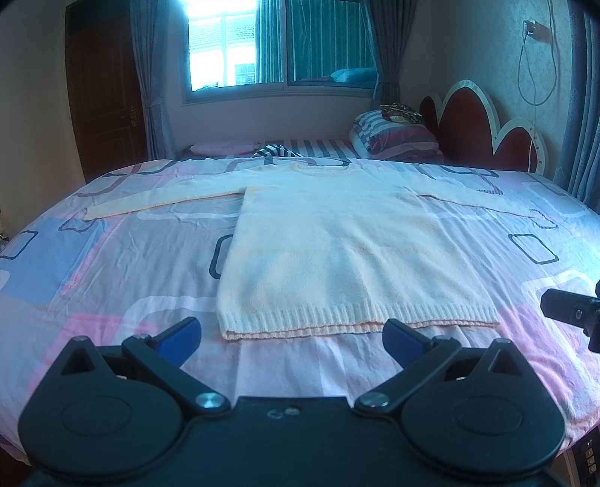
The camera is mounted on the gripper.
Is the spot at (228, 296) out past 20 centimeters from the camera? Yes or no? Yes.
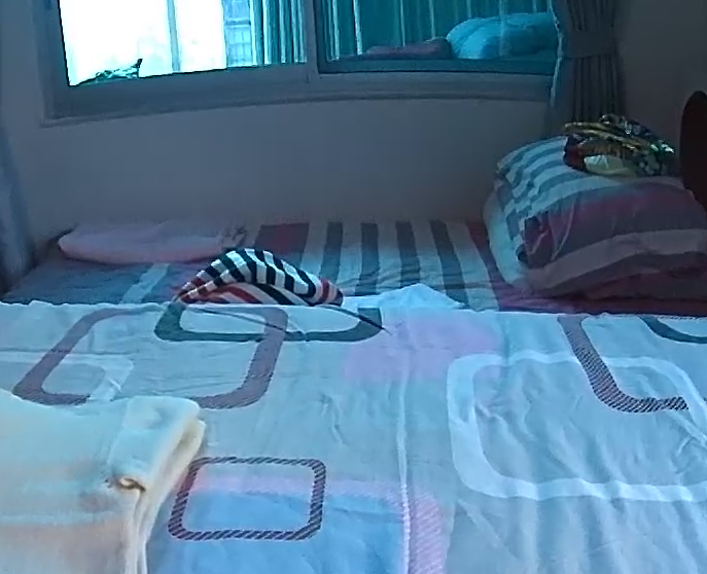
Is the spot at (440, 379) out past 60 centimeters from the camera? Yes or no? Yes.
